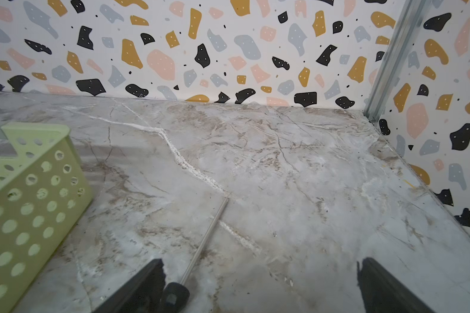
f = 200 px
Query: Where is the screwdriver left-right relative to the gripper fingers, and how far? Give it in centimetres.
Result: 6.5 cm left
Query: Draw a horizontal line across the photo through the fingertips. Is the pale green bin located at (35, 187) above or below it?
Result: above
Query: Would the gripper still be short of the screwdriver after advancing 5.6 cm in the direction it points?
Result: no
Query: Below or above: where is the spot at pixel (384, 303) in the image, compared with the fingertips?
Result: below
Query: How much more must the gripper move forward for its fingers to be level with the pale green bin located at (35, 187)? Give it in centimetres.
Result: 7.2 cm
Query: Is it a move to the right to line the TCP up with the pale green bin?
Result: no
